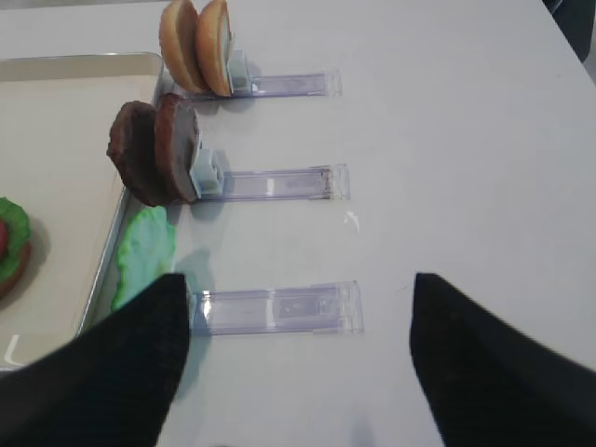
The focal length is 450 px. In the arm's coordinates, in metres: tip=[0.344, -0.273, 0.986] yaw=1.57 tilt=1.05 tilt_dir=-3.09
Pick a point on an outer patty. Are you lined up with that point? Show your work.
Outer patty: at (131, 151)
Going straight down, the gripper lands: below the picture
Gap right in the picture ~ -0.141 m
Gap up in the picture ~ 0.201 m
Picture right, in the arm's axes = (cos(yaw), sin(yaw)) = (cos(1.57), sin(1.57)) = (0.001, 1.000)
Picture up, in the arm's axes = (-sin(yaw), cos(yaw)) = (-1.000, 0.001)
Move = gap right * picture right + gap up * picture up = -0.141 * (0.001, 1.000) + 0.201 * (-1.000, 0.001) = (-0.201, -0.141) m
Target = tip + move = (0.344, -0.273) + (-0.201, -0.141) = (0.143, -0.414) m
Distance to move = sqrt((-0.201)**2 + (-0.141)**2) = 0.246 m
Lined up (within 0.02 m)? 0.246 >= 0.02, so no
